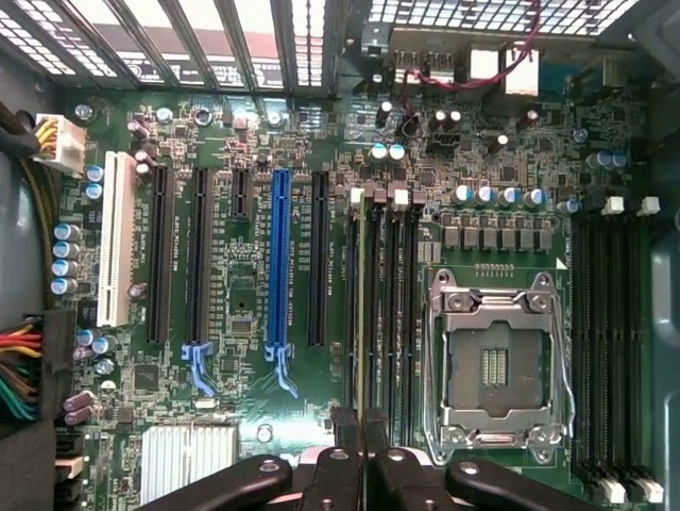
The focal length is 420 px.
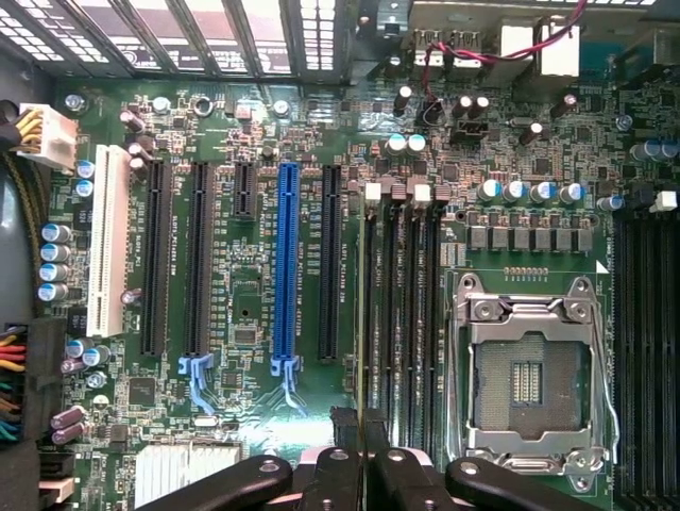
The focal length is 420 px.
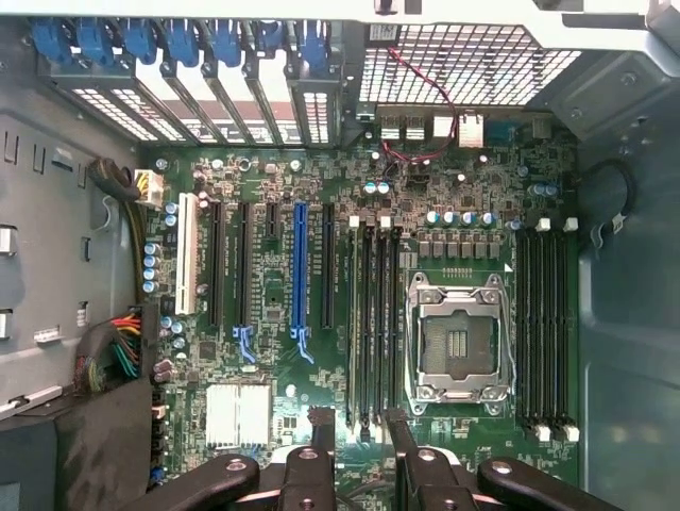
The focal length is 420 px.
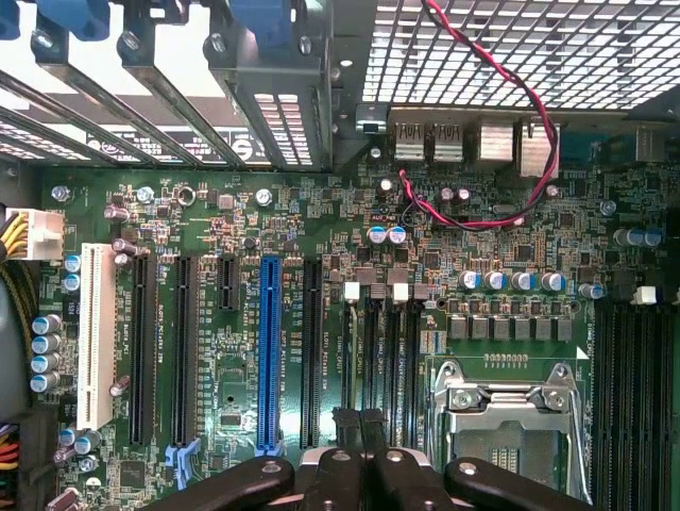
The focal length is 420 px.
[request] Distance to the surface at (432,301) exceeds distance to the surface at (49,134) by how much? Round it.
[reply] about 5 cm
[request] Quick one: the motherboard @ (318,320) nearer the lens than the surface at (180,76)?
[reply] no
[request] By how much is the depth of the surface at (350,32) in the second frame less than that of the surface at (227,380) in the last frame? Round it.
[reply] 4 cm
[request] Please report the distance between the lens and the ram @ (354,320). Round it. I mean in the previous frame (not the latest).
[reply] about 30 cm
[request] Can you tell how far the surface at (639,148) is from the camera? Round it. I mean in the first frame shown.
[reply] about 24 cm
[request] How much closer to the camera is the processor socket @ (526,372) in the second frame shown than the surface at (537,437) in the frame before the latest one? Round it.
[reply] 9 cm
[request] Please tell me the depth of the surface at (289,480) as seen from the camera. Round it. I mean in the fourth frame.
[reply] about 10 cm
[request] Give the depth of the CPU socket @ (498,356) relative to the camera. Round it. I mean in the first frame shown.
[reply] about 22 cm
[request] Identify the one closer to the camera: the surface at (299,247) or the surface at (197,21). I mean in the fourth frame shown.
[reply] the surface at (197,21)
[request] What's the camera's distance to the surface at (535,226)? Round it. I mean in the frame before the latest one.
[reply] about 30 cm
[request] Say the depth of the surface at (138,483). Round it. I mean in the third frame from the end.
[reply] about 19 cm
